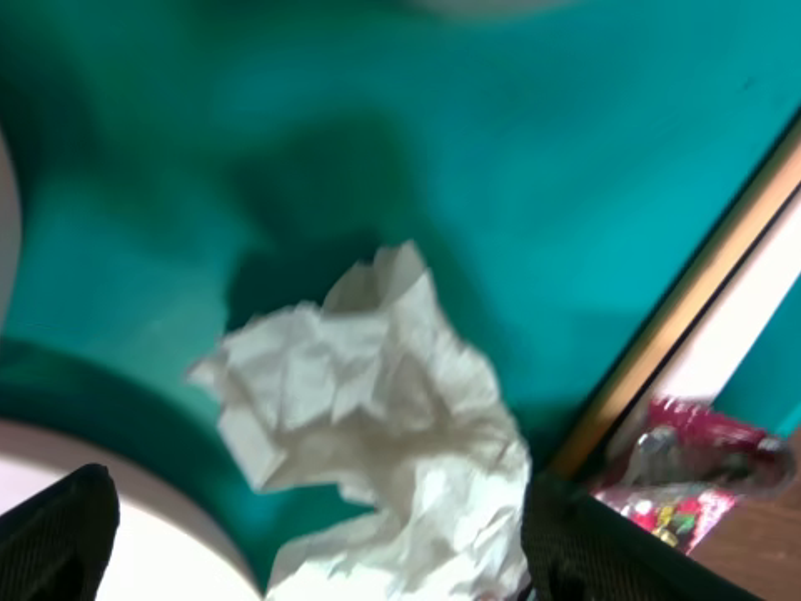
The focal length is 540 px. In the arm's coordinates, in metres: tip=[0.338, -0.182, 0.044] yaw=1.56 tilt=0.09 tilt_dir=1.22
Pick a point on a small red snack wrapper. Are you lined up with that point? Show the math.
Small red snack wrapper: at (700, 461)
Spot straight below the gripper: (312, 439)
Gap right in the picture: about 0.101 m
Gap up in the picture: about -0.024 m
Picture right, in the arm's axes = (cos(yaw), sin(yaw)) = (cos(1.56), sin(1.56)) = (0.011, 1.000)
Picture up, in the arm's axes = (-sin(yaw), cos(yaw)) = (-1.000, 0.011)
Move = gap right * picture right + gap up * picture up = 0.101 * (0.011, 1.000) + (-0.024) * (-1.000, 0.011) = (0.025, 0.101) m
Target = tip + move = (0.338, -0.182) + (0.025, 0.101) = (0.363, -0.081) m
Length of the move = sqrt(0.025^2 + 0.101^2) = 0.104 m
Lined up (within 0.02 m)? 0.104 >= 0.02, so no
